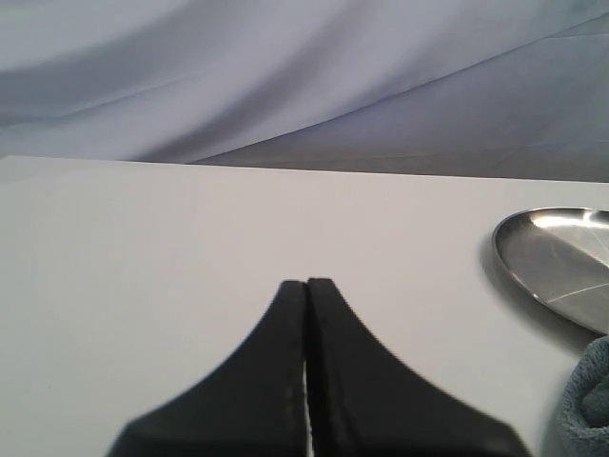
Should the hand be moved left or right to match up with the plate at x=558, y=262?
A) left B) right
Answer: B) right
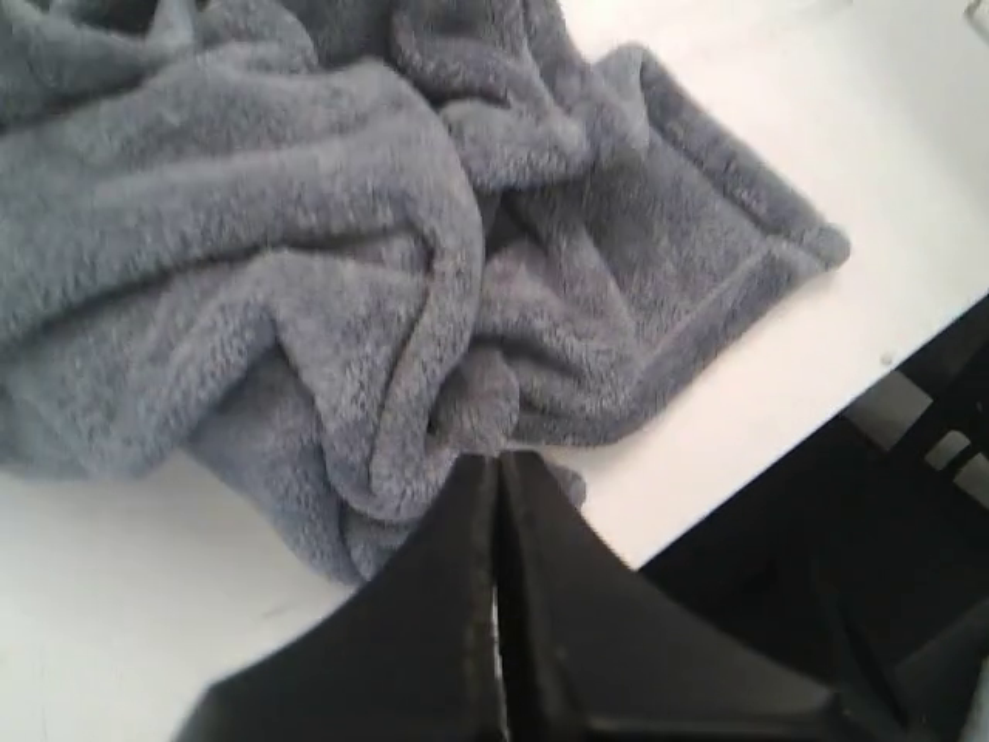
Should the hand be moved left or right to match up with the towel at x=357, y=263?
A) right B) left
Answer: B) left
